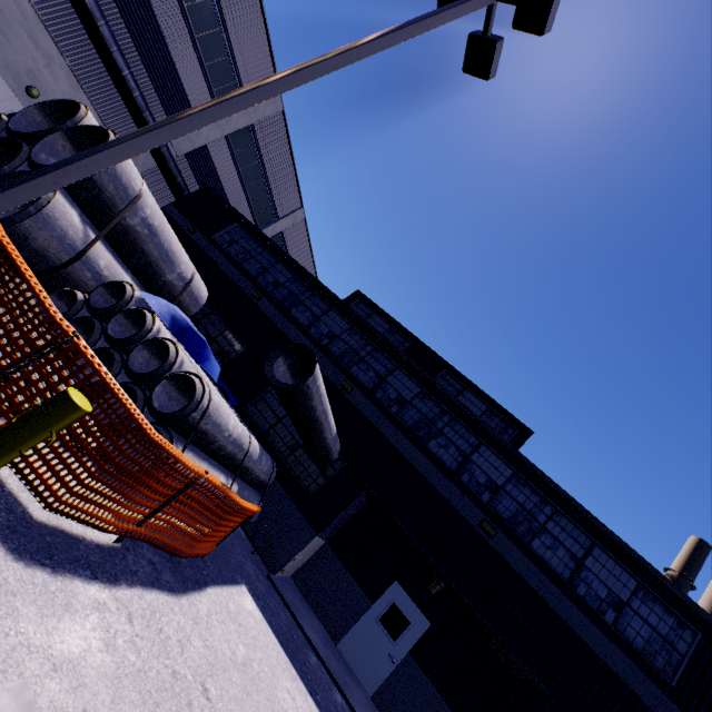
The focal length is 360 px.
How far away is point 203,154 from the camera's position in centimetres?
2139

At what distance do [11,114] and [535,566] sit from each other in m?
26.1

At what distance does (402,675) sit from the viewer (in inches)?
398

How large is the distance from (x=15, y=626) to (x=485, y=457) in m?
11.1

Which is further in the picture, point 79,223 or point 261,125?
point 261,125

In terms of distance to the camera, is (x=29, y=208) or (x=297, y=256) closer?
(x=29, y=208)

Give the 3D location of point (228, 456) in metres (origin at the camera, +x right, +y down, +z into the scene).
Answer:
(-2.93, 2.32, 8.19)

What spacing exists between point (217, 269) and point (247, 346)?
4.78 meters

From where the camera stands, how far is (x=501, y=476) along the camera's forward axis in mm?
11047

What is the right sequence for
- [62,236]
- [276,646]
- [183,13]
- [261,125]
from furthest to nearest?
[261,125], [183,13], [62,236], [276,646]

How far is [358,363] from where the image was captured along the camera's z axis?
13477mm

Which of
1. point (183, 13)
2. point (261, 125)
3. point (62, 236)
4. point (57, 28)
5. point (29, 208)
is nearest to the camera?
point (29, 208)

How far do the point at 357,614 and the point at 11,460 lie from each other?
11.5 meters

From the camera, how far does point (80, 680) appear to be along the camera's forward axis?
108 inches

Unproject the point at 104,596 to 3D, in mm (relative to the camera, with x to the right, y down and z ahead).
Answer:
(-2531, 2420, 3576)

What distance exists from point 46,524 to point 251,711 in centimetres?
345

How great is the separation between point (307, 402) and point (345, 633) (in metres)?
7.98

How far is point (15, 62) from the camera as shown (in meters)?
14.5

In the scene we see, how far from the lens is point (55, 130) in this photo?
9.06 meters

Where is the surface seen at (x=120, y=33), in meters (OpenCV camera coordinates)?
(-10.55, -14.44, 15.96)

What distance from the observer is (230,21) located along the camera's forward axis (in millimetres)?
18312

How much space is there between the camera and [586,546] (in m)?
9.95
